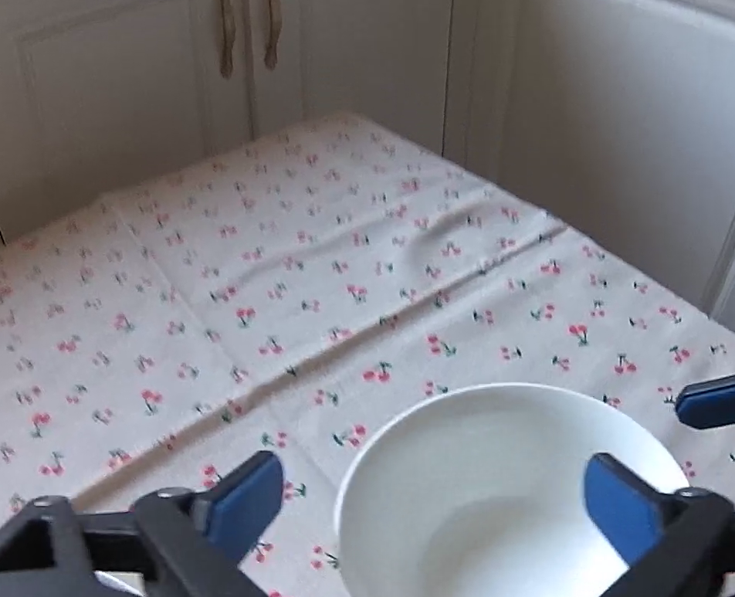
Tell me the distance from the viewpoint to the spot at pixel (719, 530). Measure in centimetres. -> Its depth is about 7.7 centimetres.
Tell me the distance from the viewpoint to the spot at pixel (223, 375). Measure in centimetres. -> Its depth is about 32.9 centimetres.
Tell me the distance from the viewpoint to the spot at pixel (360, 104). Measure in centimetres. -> Its depth is about 88.3 centimetres.
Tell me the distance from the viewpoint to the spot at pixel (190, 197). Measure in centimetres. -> Its depth is about 48.9 centimetres.
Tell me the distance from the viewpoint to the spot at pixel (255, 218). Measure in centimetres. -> Its depth is about 45.9 centimetres.
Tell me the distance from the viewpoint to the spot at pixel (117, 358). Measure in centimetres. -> Its depth is about 34.3 centimetres.
